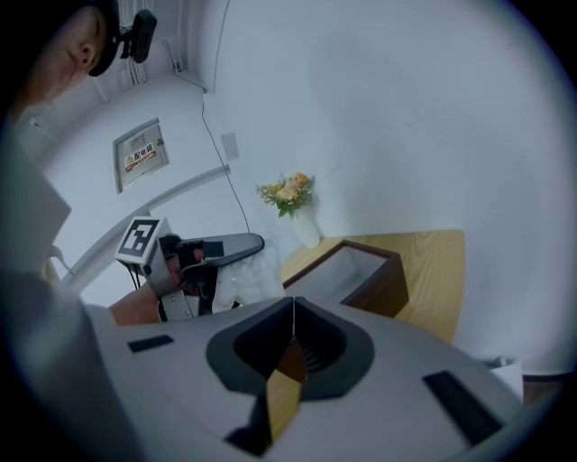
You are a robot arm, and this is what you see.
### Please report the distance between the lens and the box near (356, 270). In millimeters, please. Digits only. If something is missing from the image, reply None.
250

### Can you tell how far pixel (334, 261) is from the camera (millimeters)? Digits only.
242

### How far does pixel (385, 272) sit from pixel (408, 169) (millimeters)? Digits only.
237

